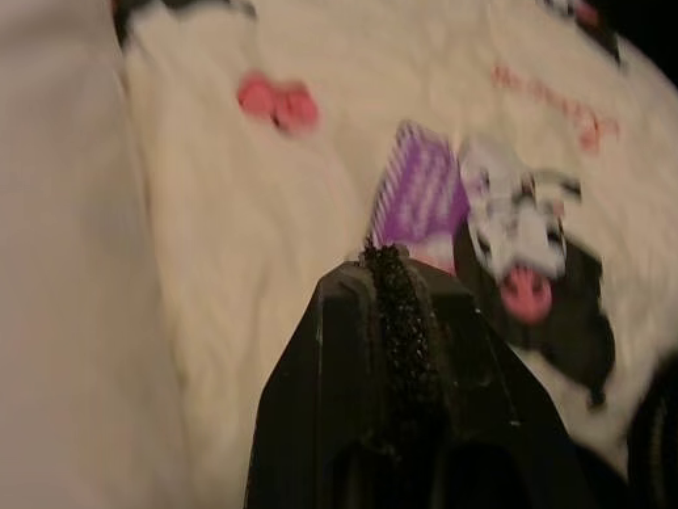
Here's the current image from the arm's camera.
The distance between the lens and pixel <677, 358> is 47.3 centimeters.
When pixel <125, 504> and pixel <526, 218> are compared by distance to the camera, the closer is pixel <125, 504>.
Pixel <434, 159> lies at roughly 45.0 centimeters from the camera.
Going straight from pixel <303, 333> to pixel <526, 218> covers 39.8 centimeters.
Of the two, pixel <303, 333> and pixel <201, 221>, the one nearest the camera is pixel <303, 333>.
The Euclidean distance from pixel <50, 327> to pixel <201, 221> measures 14.3 centimeters.
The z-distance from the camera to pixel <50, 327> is 23.7 centimeters.
